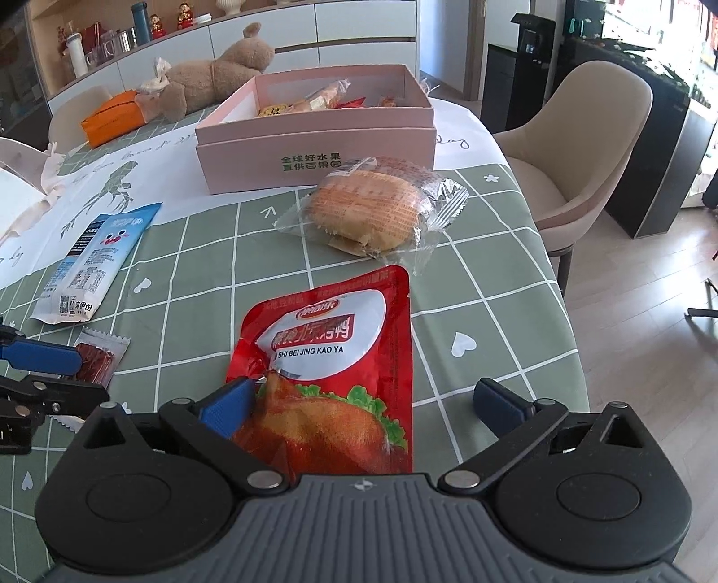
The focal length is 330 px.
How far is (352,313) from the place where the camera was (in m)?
0.147

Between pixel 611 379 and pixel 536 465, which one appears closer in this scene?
pixel 536 465

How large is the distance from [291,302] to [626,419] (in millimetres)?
155

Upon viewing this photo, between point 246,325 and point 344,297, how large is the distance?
0.058m

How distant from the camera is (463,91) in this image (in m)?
2.562

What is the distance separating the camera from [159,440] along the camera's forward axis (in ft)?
0.240

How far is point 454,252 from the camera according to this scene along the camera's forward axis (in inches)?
8.34

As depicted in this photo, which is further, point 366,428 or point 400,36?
point 400,36

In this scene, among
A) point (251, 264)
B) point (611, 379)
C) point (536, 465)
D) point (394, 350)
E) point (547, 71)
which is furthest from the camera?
point (547, 71)

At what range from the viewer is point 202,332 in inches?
7.07

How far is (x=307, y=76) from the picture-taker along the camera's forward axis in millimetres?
346

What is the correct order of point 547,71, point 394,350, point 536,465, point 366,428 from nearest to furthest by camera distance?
1. point 536,465
2. point 366,428
3. point 394,350
4. point 547,71

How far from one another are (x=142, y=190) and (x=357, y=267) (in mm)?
280

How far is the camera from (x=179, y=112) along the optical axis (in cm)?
44.4

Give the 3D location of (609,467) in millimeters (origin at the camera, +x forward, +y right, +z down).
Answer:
(49, 51, 34)

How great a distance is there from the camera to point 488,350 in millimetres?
166

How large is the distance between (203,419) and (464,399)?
11.5 cm

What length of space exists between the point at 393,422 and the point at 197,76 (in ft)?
1.981

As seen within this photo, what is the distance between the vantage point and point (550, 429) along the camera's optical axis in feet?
0.228

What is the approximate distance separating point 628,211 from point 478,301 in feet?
6.235

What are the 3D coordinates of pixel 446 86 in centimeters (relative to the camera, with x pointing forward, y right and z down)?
(275.4, 82.5, -214.8)

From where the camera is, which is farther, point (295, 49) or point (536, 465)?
point (295, 49)

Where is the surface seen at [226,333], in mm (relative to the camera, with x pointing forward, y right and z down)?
(179, -77, 17)
